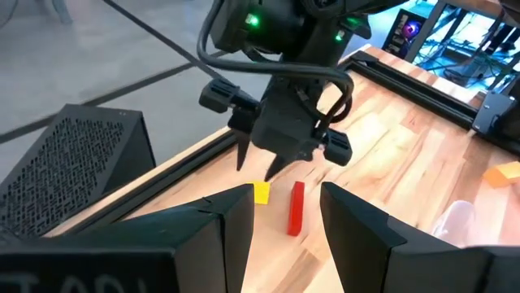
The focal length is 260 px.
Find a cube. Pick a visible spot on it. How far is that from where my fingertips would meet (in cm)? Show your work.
Where the fingertips would meet: at (287, 195), depth ≈ 11.0 cm
Cube: at (260, 193), depth ≈ 38.8 cm
Forward = object depth − fingertip depth = 38.8 − 11.0 = 27.8 cm
Right of the fingertips ≈ -1.3 cm
Down from the fingertips ≈ 4.6 cm
Distance = √(forward² + right² + down²) = √(27.8² + (-1.3)² + 4.6²) = 28.2 cm
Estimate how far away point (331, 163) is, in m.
0.46
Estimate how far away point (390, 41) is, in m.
2.38
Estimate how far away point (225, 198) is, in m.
0.08
